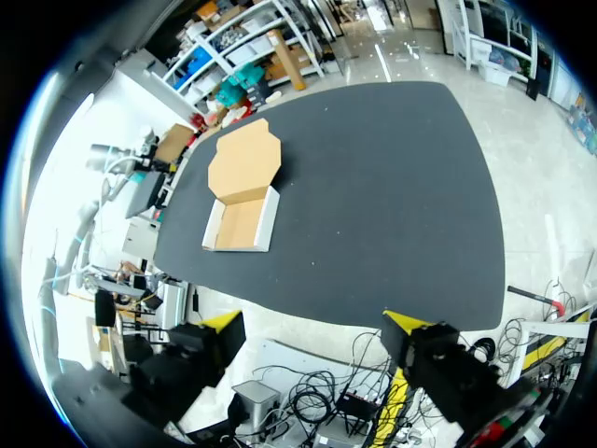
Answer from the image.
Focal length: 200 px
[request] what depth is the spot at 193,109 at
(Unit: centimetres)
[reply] 254.2 cm
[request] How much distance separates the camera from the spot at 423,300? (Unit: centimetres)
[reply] 26.8 cm
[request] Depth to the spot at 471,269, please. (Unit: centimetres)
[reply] 24.4 cm
